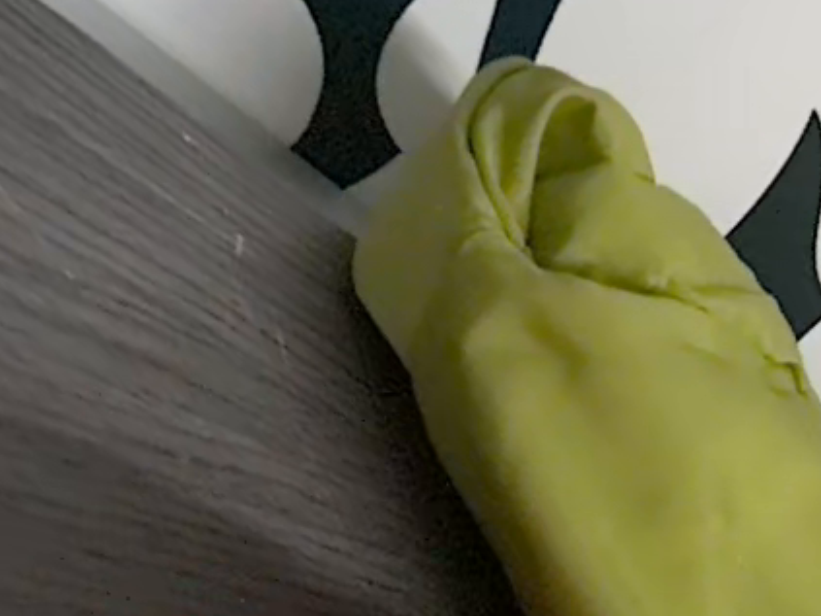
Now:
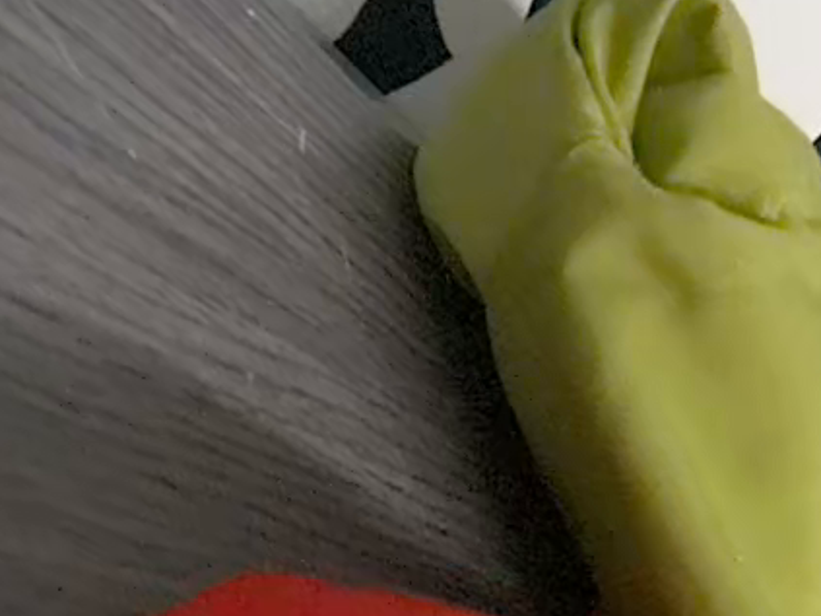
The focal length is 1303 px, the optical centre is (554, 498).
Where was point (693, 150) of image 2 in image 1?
[580, 232]
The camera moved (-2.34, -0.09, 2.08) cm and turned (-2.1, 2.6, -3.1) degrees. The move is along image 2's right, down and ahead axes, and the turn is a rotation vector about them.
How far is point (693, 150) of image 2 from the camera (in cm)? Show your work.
Same point in image 1: (580, 232)
Lens distortion: small, but non-square pixels can throw off triangulation
Estimated depth ≈ 19.2 cm
